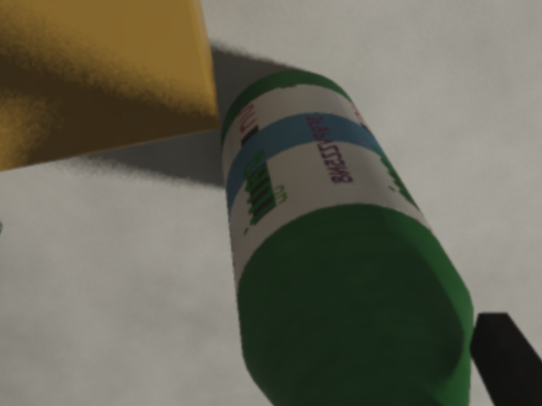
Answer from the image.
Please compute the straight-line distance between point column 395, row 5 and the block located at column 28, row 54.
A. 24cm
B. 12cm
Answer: B
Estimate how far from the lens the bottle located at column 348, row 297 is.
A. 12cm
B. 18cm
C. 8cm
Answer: A
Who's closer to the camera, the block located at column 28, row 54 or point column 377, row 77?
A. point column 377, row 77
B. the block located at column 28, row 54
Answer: B
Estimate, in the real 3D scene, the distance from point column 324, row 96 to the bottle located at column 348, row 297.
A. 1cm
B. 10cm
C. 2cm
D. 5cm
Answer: B
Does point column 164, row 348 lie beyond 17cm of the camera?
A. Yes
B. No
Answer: A
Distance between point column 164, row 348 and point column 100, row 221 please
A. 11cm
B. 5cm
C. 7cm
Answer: C
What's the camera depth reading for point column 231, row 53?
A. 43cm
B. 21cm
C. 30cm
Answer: B
